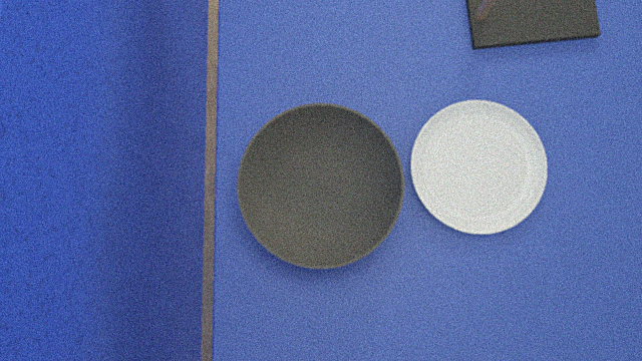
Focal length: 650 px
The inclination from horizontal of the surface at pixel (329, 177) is 0°.
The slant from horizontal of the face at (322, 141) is 38°.
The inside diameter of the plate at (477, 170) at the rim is 15 cm.
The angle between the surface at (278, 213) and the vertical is 53°.
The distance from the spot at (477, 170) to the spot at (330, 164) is 17 cm.
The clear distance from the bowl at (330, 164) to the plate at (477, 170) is 3 cm.
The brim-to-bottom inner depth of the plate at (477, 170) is 1 cm.
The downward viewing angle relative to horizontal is 81°.
